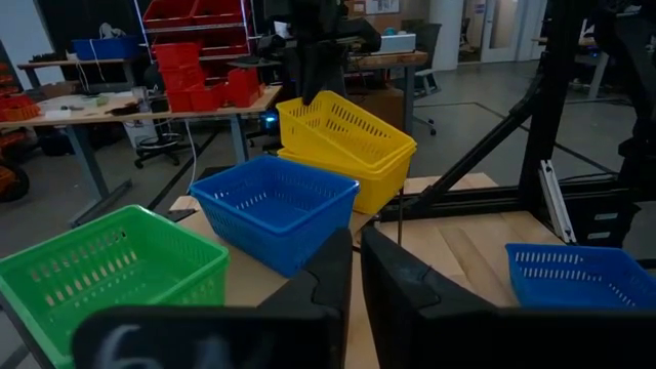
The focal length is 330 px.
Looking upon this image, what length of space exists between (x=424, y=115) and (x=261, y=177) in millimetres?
4222

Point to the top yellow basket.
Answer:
(344,129)

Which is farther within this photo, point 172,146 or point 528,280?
point 172,146

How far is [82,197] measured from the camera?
9.083ft

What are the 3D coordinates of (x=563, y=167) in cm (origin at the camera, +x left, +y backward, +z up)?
(-197.2, -278.0, 16.6)

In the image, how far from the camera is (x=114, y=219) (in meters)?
0.309

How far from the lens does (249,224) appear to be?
11.51 inches

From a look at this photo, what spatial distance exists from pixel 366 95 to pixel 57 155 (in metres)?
3.645

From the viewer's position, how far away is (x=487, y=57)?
6100mm

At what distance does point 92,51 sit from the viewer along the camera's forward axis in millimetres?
3475

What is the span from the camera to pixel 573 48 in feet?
1.712

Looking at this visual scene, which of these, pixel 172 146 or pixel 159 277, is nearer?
pixel 159 277

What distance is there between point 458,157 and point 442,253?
2.730 m

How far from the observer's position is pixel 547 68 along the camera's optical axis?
541 millimetres

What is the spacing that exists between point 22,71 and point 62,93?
1.380 meters

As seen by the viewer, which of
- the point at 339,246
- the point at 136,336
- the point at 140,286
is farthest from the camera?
the point at 140,286

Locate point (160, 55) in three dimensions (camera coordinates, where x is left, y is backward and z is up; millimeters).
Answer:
(950, -1840, 735)

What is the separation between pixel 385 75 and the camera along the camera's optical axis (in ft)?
8.118
